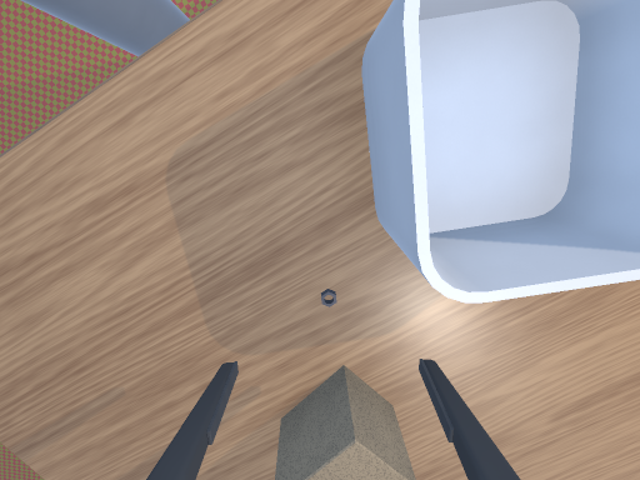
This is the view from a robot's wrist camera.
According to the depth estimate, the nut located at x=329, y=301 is 213 mm from the camera.
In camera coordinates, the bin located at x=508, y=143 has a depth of 186 mm.
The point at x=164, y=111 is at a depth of 178 mm.
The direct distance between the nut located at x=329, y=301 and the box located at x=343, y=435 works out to 76 mm.
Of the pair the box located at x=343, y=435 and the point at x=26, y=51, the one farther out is the point at x=26, y=51.
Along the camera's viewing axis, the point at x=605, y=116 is 163 mm out.
